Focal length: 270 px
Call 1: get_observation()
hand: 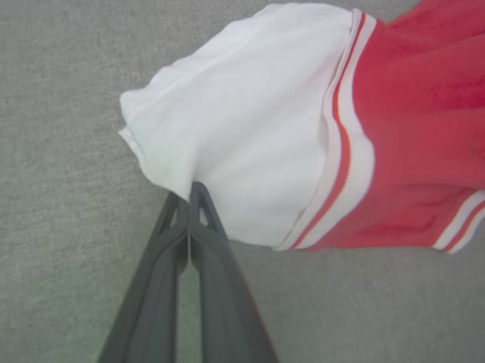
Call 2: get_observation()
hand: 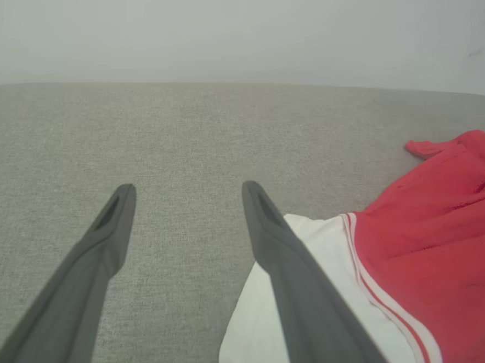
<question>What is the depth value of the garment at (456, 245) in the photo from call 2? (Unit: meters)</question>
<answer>The camera sees the garment at (456, 245) in the photo from call 2 at a depth of 0.242 m.</answer>
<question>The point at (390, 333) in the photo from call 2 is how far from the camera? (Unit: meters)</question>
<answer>The estimated depth of the point at (390, 333) in the photo from call 2 from the camera is 0.186 m.</answer>
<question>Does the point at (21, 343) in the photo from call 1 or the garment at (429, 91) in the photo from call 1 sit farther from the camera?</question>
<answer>From the camera's viewpoint, the farther of the point at (21, 343) in the photo from call 1 and the garment at (429, 91) in the photo from call 1 is the garment at (429, 91) in the photo from call 1.</answer>
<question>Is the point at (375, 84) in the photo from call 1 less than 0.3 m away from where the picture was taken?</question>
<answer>Yes</answer>
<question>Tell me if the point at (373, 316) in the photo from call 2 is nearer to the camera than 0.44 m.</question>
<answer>Yes</answer>
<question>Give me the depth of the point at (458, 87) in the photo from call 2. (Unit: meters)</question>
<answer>The photo places the point at (458, 87) in the photo from call 2 at a depth of 0.769 m.</answer>
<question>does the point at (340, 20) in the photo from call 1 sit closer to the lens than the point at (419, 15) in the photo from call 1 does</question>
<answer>Yes</answer>
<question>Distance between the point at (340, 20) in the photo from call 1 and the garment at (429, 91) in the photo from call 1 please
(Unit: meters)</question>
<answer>From the point at (340, 20) in the photo from call 1 to the garment at (429, 91) in the photo from call 1 it is 0.065 m.</answer>
